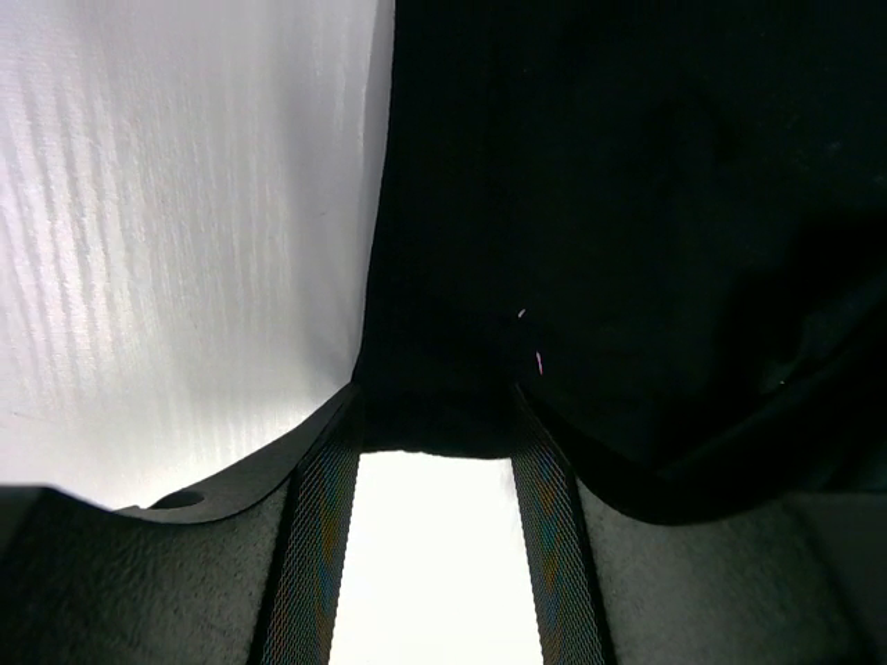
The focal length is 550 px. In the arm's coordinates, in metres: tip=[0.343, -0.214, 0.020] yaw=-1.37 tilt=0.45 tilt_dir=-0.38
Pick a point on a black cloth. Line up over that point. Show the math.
Black cloth: pixel (654, 176)
Where the gripper would land: (427, 391)
Error right in the image ~ 0.053 m
Error up in the image ~ 0.060 m
Image right, in the arm's axes = (cos(yaw), sin(yaw)) = (cos(-1.37), sin(-1.37)) = (0.199, -0.980)
Image up, in the arm's axes = (-sin(yaw), cos(yaw)) = (0.980, 0.199)
Move = error right * image right + error up * image up = 0.053 * (0.199, -0.980) + 0.060 * (0.980, 0.199) = (0.069, -0.040) m
Goal = tip + move = (0.343, -0.214) + (0.069, -0.040) = (0.412, -0.254) m
Length of the move = sqrt(0.069**2 + (-0.040)**2) = 0.080 m
Already lined up (within 0.02 m)? 0.080 >= 0.02, so no
